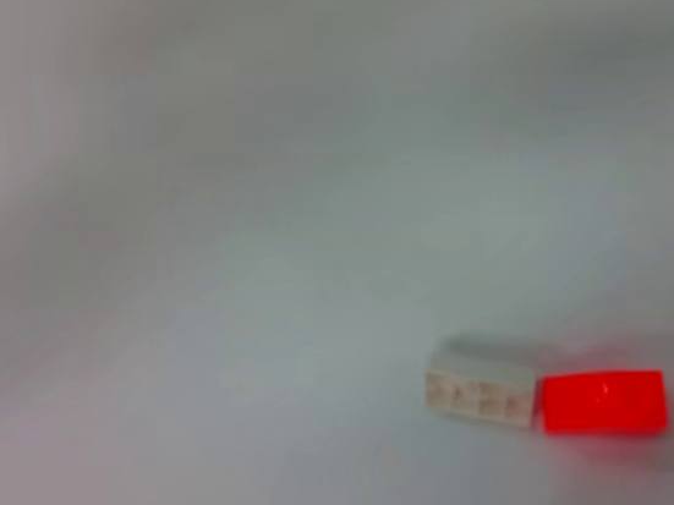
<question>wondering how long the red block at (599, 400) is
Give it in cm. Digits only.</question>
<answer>3.4</answer>
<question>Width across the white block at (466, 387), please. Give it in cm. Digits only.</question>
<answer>1.7</answer>
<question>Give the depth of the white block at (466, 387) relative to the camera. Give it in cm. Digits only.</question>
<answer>22.2</answer>
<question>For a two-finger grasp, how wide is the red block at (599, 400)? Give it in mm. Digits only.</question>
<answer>17</answer>
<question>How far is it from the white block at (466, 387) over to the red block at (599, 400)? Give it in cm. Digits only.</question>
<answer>3.9</answer>
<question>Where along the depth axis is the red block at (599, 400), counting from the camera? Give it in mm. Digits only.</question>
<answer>208</answer>
